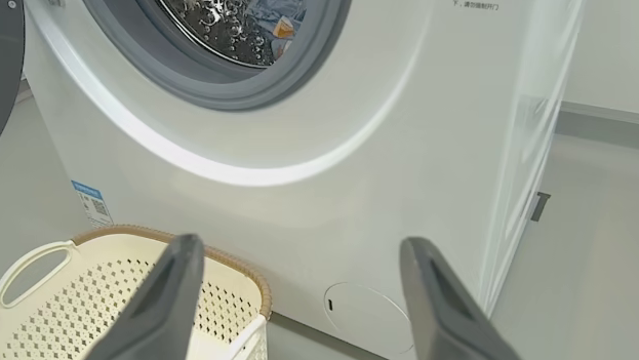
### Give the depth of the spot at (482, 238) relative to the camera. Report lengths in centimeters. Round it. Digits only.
44

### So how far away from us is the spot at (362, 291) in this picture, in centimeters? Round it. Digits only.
54

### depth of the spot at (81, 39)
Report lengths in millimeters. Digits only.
565

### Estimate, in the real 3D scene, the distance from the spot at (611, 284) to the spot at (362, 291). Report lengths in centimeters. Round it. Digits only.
40

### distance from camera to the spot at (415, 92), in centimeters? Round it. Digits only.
40

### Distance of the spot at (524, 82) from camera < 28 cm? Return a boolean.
false

